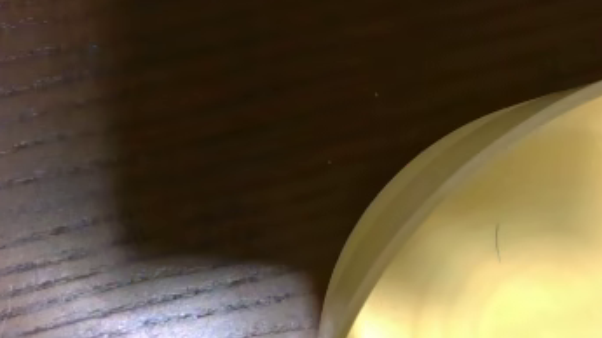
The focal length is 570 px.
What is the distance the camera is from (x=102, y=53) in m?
0.103

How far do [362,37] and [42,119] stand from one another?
0.061m

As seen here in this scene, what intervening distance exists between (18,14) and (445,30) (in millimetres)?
78

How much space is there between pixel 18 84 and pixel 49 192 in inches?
0.81

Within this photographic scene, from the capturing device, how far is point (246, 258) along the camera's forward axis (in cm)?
11.5

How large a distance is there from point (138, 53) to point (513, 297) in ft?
0.289

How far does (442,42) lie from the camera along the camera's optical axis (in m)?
0.110

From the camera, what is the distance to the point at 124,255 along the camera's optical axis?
0.112 metres

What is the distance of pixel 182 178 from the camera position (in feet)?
0.360

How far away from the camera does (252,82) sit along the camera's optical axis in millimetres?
107

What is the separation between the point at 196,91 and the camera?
4.20 inches

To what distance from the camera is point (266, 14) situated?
10.5 cm

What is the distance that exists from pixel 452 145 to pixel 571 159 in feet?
0.074

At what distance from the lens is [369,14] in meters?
0.107

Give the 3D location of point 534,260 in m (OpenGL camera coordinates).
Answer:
(0.047, -0.019, -0.113)

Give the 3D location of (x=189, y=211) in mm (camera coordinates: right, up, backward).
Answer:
(-22, -8, -111)

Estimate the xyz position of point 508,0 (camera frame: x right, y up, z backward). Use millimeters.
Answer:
(40, 33, -110)

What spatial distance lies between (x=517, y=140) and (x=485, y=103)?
1.1cm
